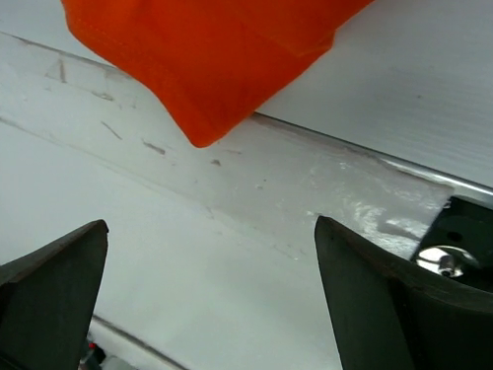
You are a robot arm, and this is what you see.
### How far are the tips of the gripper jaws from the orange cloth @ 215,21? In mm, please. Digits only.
92

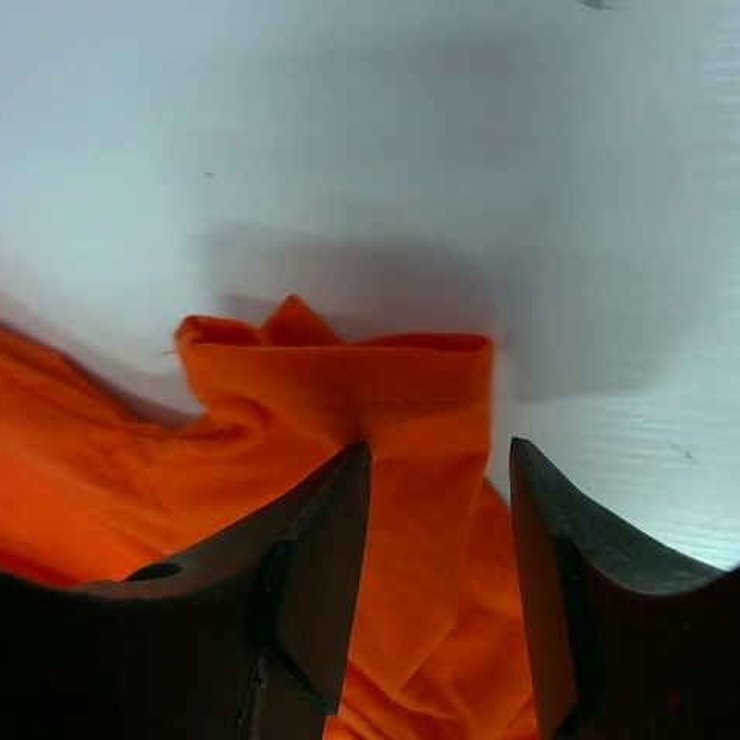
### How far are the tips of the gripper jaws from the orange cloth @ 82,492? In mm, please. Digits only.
107

